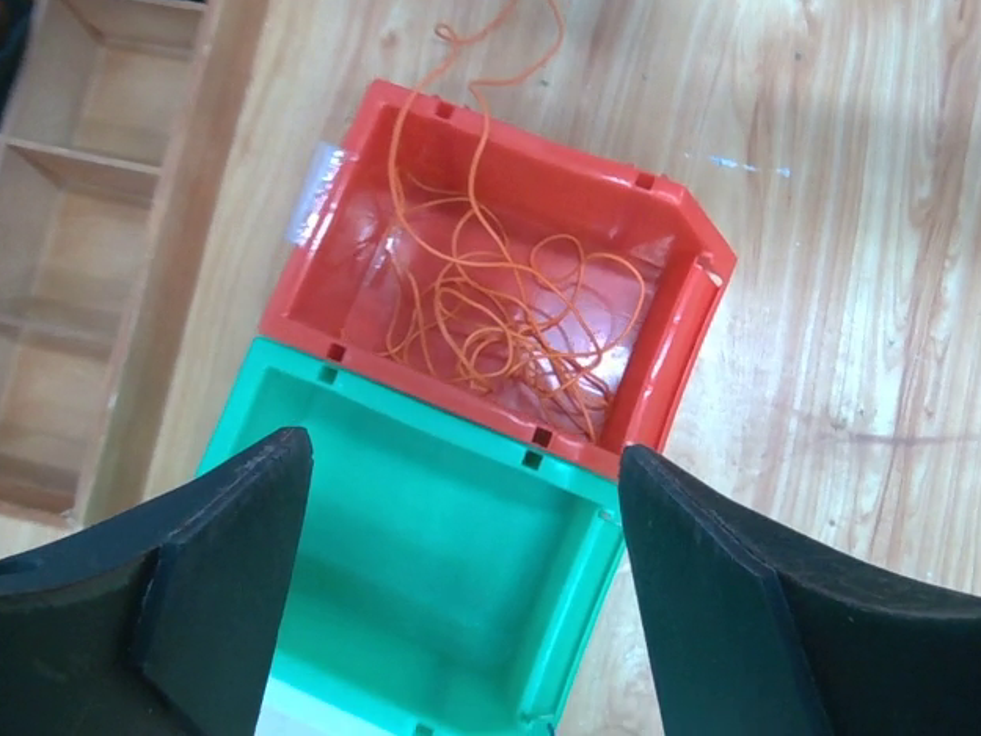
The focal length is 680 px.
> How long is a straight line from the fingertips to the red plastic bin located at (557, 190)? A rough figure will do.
0.19 metres
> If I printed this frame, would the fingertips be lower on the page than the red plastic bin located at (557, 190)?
yes
